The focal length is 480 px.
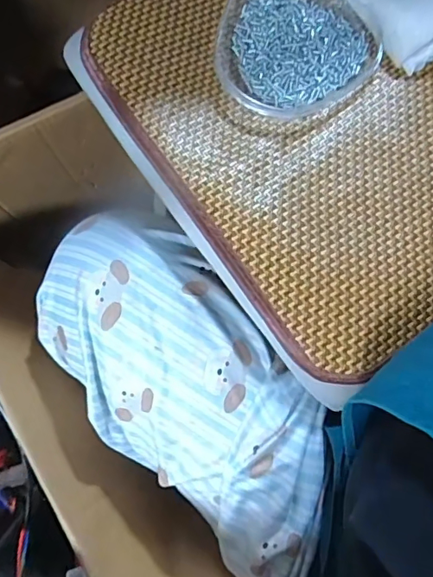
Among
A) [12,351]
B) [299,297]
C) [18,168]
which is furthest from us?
[18,168]

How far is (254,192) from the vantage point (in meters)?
0.377

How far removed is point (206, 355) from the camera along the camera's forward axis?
0.389 metres

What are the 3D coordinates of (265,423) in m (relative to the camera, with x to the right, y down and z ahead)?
(0.038, 0.102, 0.385)

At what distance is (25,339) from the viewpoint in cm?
51.3

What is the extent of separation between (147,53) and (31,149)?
0.203 m

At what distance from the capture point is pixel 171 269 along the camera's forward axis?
0.404 m

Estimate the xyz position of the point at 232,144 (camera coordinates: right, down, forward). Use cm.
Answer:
(1.3, -11.9, 38.5)

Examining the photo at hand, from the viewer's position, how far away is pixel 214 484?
0.398 meters

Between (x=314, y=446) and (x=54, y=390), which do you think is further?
(x=54, y=390)

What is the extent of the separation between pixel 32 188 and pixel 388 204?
42.3cm

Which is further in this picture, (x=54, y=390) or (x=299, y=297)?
(x=54, y=390)

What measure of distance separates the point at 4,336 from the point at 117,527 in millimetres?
209

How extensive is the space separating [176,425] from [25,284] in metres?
0.533

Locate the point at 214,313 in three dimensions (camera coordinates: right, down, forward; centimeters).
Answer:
(-0.1, 1.9, 40.0)

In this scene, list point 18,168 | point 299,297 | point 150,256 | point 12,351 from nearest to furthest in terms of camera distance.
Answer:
point 299,297 → point 150,256 → point 12,351 → point 18,168

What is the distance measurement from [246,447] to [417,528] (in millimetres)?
191

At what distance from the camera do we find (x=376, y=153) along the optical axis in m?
0.395

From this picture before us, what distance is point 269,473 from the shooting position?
387 mm

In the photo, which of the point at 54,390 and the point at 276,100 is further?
the point at 54,390

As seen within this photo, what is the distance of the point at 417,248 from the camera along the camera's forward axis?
0.378 metres

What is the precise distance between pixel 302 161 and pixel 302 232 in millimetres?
65

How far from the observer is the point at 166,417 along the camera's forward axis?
39.3 cm
